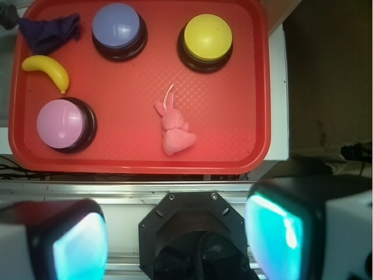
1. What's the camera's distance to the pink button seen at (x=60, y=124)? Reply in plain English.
It's about 10.1 inches away.
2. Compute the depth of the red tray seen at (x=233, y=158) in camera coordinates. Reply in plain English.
About 11.7 inches from the camera.
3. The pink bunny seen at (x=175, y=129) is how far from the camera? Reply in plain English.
The camera is 10.3 inches from the pink bunny seen at (x=175, y=129).
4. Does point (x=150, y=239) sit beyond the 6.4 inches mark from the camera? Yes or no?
yes
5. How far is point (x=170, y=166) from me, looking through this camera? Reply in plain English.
Around 11.1 inches.
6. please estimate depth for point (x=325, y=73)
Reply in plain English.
That's 10.9 inches.
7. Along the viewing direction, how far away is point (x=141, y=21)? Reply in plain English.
Around 10.8 inches.
